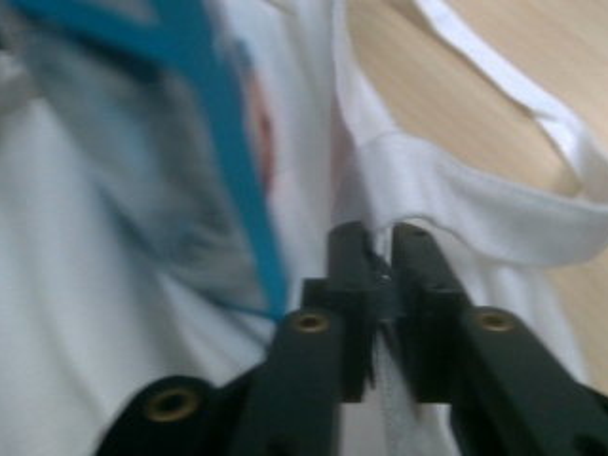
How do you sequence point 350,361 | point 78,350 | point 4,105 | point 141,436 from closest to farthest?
point 141,436
point 350,361
point 78,350
point 4,105

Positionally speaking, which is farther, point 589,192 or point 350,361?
point 589,192

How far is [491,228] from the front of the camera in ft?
0.585

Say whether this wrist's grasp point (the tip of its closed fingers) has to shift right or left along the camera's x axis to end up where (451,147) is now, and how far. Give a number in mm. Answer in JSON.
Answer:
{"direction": "right", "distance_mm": 66}

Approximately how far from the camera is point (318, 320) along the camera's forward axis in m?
0.073

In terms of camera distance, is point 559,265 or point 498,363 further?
point 559,265

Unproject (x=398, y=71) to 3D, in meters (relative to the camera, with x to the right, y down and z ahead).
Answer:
(0.060, -0.099, 0.257)

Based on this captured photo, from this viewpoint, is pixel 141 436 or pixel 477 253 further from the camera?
pixel 477 253

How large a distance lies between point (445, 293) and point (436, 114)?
0.627 feet

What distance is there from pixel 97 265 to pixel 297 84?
0.142m

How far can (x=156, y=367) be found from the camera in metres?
0.172

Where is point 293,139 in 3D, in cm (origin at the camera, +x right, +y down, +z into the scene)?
(-0.5, -4.7, 22.1)

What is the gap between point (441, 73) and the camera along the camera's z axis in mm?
257

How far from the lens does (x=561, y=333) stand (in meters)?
0.179

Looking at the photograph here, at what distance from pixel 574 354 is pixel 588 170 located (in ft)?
0.355

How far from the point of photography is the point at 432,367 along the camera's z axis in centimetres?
7.6

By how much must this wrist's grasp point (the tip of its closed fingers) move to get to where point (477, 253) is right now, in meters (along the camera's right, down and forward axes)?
(0.063, 0.003, 0.075)

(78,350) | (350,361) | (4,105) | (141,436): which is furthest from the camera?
(4,105)

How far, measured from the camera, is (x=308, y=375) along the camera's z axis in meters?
0.060

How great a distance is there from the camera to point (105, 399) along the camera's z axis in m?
0.162

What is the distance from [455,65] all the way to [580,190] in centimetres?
11.0

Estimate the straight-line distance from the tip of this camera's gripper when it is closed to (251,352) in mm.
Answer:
86

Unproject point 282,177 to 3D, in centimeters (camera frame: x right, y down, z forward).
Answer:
(-1.1, -2.6, 21.3)

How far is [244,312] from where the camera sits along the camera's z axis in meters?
0.183

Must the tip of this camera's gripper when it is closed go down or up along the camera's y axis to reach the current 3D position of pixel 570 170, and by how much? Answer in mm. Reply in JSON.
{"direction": "up", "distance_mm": 42}

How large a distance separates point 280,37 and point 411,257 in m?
0.215

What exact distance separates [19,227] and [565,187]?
27.9 cm
